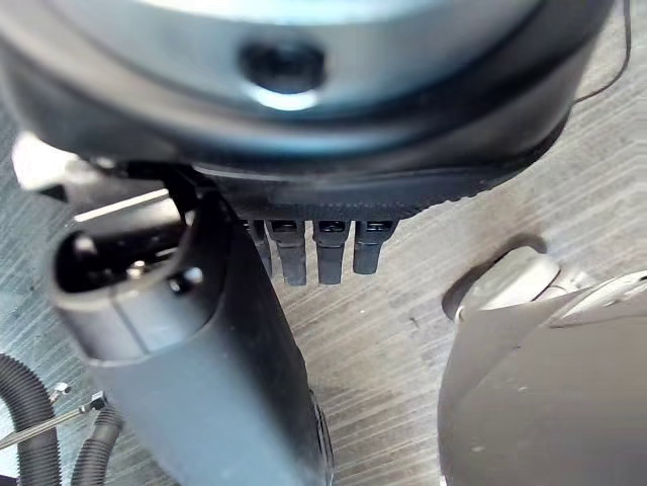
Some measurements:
Q1. Which object lies further away from the lens, pixel (479, 159) or pixel (599, 187)? Reply in plain English.
A1. It's pixel (599, 187).

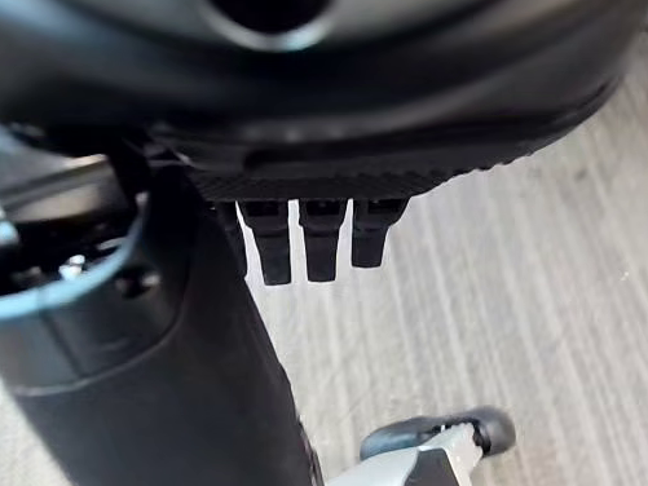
Q2. Which object lies further away from the lens, pixel (190, 275) or pixel (546, 390)? Reply in plain English.
A2. It's pixel (546, 390).

